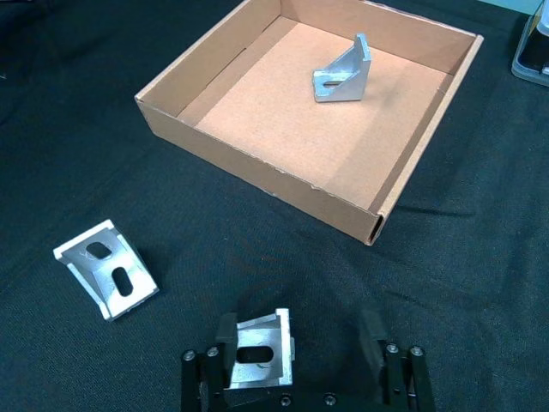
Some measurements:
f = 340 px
Q: How far apart, point to point, are the surface at x=486, y=388 and the surface at x=235, y=172?
(1) 8.2 inches
(2) 4.3 inches
A: 1
Q: How far back is the surface at x=512, y=53 relative to the surface at x=470, y=249, as seen by the camera?
(1) 8.3 inches
(2) 1.8 inches
(3) 0.8 inches
(4) 3.8 inches
A: 4
Q: Calculate the distance from the surface at x=355, y=209 to the surface at x=470, y=249.
(1) 3.6 inches
(2) 2.1 inches
A: 1
Q: Estimate the distance that separates the surface at x=180, y=222 and the surface at x=170, y=53.
(1) 14.8 inches
(2) 28.4 inches
(3) 7.7 inches
A: 3
Q: Determine whether the surface at x=355, y=209 is located at a distance greater than 4 inches from the camera.
(1) No
(2) Yes
A: 2
Q: Depth estimate for the surface at x=180, y=222, please.
(1) 9.6 inches
(2) 20.1 inches
(3) 42.3 inches
(4) 89.1 inches
A: 1
